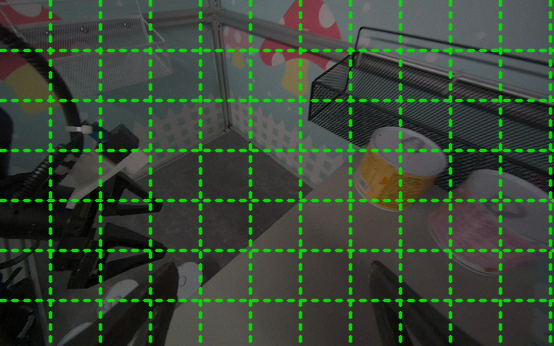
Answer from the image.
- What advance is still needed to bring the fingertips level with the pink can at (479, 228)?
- The fingertips would draw level with the pink can at (479, 228) after a forward move of 6.5 cm.
